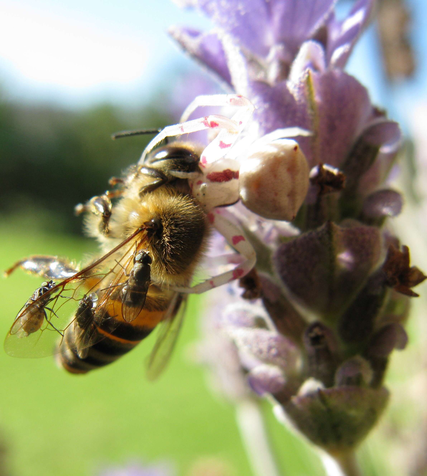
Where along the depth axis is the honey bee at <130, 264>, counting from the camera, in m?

0.037 m

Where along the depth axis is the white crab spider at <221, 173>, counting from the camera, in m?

0.038 m

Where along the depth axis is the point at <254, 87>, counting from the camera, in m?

0.038 m

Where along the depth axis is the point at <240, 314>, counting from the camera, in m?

0.041 m

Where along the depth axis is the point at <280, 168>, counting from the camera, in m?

0.034 m

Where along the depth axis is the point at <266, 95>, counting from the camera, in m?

0.037 m

